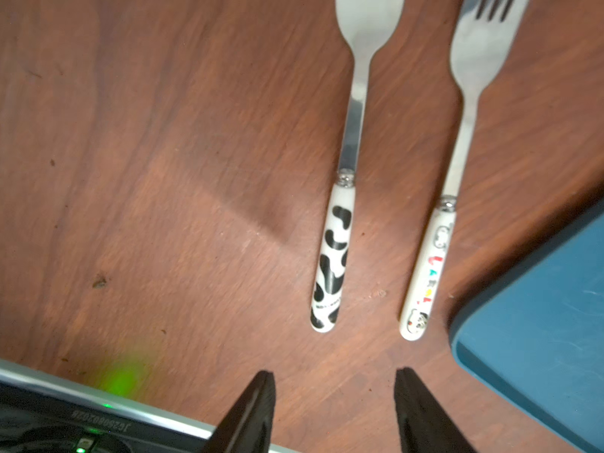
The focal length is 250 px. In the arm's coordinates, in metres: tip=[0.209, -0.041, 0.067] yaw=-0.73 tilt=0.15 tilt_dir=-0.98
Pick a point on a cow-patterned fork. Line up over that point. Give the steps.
Cow-patterned fork: at (333, 258)
Going straight down, the gripper lands at: (327, 292)
Error right in the picture ~ 0.003 m
Error up in the picture ~ 0.020 m
Picture right, in the arm's axes = (cos(yaw), sin(yaw)) = (cos(-0.73), sin(-0.73)) = (0.745, -0.667)
Picture up, in the arm's axes = (-sin(yaw), cos(yaw)) = (0.667, 0.745)
Move = error right * picture right + error up * picture up = 0.003 * (0.745, -0.667) + 0.020 * (0.667, 0.745) = (0.016, 0.013) m
Target = tip + move = (0.209, -0.041) + (0.016, 0.013) = (0.225, -0.028) m
Length of the move = sqrt(0.016**2 + 0.013**2) = 0.021 m
Lined up before moving (within 0.02 m)? 0.021 >= 0.02, so no
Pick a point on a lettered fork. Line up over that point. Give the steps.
Lettered fork: at (431, 267)
Going straight down, the gripper lands at: (327, 292)
Error right in the picture ~ 0.053 m
Error up in the picture ~ 0.011 m
Picture right, in the arm's axes = (cos(yaw), sin(yaw)) = (cos(-0.73), sin(-0.73)) = (0.745, -0.667)
Picture up, in the arm's axes = (-sin(yaw), cos(yaw)) = (0.667, 0.745)
Move = error right * picture right + error up * picture up = 0.053 * (0.745, -0.667) + 0.011 * (0.667, 0.745) = (0.047, -0.027) m
Target = tip + move = (0.209, -0.041) + (0.047, -0.027) = (0.256, -0.068) m
Length of the move = sqrt(0.047**2 + (-0.027)**2) = 0.054 m
Lined up before moving (within 0.02 m)? 0.054 >= 0.02, so no
